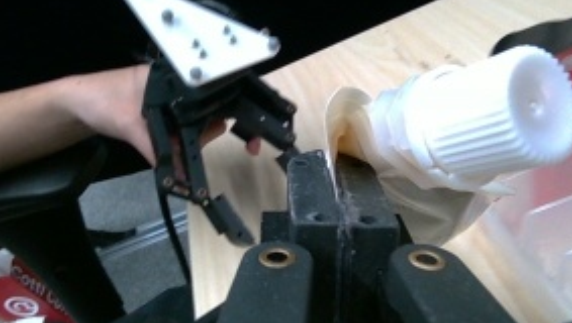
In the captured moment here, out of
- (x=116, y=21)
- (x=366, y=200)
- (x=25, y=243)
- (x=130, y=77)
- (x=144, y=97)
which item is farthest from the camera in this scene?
(x=116, y=21)

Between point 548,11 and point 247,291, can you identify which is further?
point 548,11

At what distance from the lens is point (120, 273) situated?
4.188ft

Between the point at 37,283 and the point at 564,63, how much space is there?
49.64 inches

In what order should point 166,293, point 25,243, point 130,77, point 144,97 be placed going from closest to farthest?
point 144,97, point 130,77, point 166,293, point 25,243

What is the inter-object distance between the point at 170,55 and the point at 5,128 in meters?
0.212

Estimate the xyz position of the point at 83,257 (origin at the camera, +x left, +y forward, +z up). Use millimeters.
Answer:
(220, 477, -104)

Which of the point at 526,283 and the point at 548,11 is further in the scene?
the point at 548,11

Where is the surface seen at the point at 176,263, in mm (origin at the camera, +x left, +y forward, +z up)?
(307, 1240, -287)

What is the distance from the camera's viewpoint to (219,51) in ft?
0.810

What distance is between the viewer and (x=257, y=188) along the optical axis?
37.9 centimetres

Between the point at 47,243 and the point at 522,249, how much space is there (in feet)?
1.374

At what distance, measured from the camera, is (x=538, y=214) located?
23.2 cm

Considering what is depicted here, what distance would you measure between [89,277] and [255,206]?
25.1 cm

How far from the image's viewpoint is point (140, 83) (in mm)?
307

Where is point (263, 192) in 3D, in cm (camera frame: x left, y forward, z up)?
(1.9, 37.4, -2.6)

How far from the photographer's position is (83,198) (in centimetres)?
156.8

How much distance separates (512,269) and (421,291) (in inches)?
8.75

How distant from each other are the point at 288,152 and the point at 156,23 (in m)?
0.128

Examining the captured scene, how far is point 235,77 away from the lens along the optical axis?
0.295 m

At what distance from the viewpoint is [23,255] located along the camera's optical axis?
0.443 meters

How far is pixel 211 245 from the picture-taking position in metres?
0.348

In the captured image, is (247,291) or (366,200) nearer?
(247,291)
